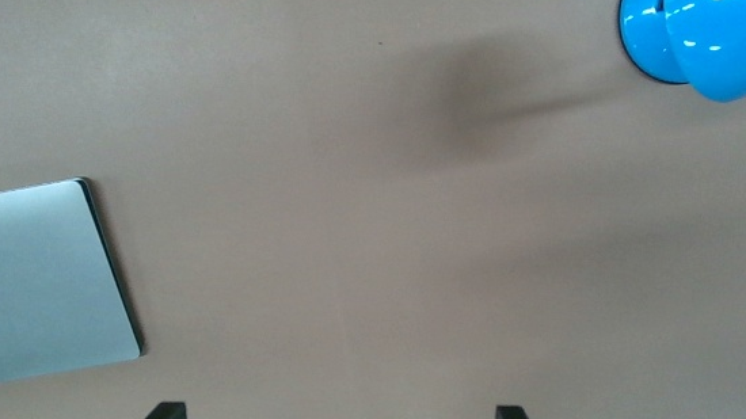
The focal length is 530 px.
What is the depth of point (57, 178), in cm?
55.2
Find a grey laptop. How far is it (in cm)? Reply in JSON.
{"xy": [34, 305], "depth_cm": 57.7}
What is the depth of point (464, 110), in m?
0.547
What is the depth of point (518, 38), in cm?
53.0
